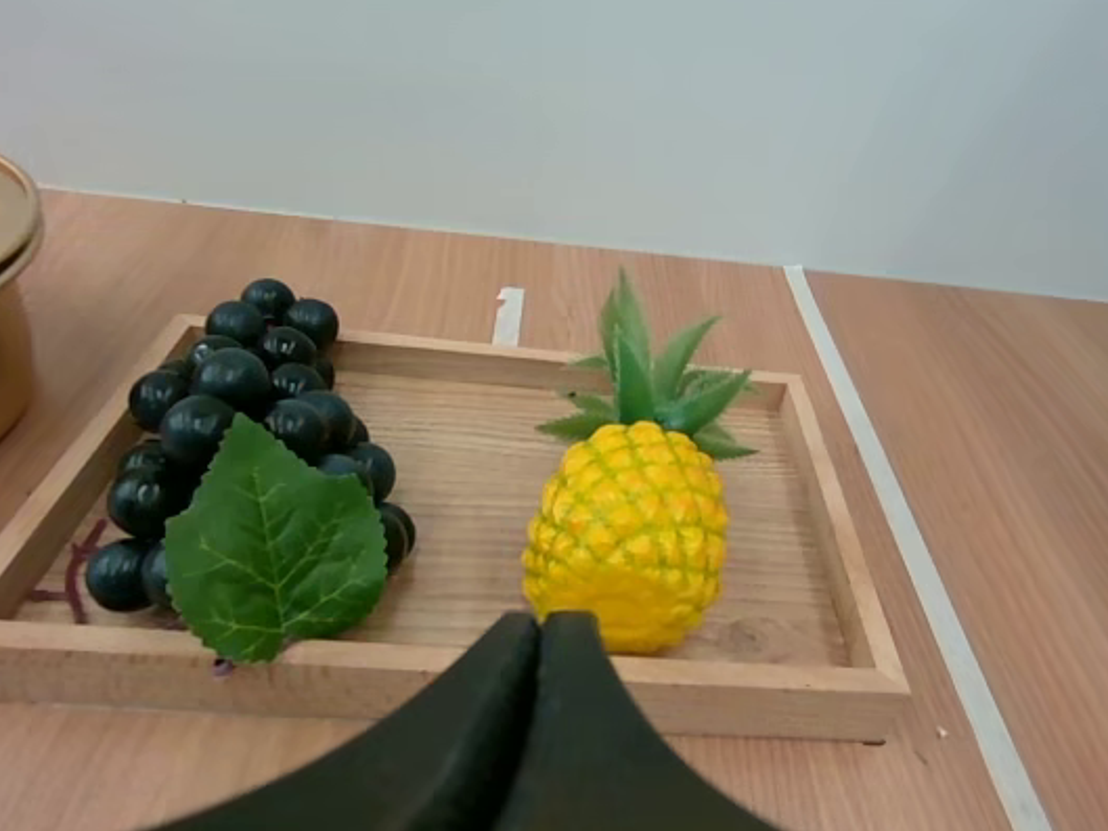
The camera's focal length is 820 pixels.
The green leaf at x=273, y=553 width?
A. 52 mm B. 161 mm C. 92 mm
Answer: A
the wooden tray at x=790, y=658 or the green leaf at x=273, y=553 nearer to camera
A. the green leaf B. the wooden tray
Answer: A
